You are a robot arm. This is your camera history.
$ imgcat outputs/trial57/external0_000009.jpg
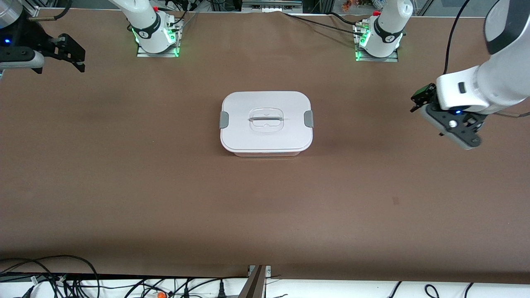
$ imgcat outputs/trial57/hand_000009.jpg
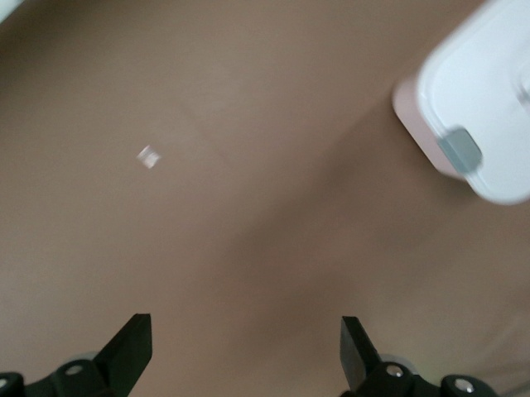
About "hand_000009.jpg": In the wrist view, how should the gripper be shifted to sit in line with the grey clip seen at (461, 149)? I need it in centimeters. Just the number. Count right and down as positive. [+26.1, -10.8]
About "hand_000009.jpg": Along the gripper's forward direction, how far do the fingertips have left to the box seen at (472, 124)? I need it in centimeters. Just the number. 25.0
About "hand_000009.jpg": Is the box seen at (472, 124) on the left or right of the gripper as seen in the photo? right
